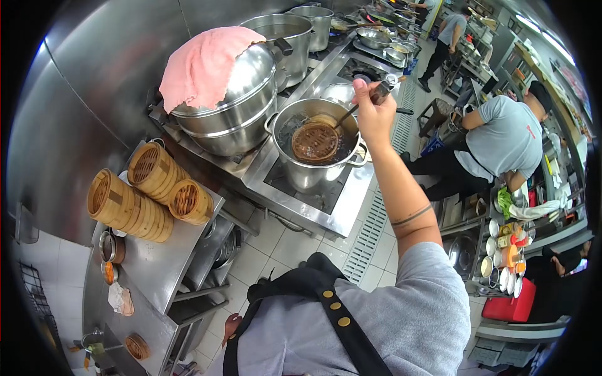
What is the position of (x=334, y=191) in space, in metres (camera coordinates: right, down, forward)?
(0.118, 0.023, 0.778)

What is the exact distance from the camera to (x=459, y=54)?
1.720 meters

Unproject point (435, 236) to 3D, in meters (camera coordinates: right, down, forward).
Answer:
(0.273, 0.107, 0.328)

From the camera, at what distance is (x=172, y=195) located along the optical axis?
0.593m

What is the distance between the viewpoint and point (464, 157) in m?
0.850

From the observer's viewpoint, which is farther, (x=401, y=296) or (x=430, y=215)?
(x=430, y=215)

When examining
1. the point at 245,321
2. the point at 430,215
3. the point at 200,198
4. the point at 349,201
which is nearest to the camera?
the point at 245,321

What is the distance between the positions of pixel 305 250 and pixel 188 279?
2.978 feet

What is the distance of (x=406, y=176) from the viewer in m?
0.350

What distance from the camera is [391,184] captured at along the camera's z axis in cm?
36.1

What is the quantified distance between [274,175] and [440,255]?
2.198 ft

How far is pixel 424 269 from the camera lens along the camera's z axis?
0.750 feet

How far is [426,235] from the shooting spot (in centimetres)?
34.0

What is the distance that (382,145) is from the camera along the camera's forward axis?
34.3cm

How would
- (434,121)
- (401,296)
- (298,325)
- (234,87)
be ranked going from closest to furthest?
(401,296) → (298,325) → (234,87) → (434,121)

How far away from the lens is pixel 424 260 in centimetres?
25.0

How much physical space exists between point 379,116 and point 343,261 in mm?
1389

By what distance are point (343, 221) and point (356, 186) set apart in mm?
165

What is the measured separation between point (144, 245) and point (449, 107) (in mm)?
2779

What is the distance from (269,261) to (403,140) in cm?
181.9

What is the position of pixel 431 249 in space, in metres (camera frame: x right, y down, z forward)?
(0.219, 0.110, 0.270)

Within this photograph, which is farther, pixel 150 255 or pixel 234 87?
pixel 150 255

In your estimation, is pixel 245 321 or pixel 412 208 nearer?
pixel 245 321
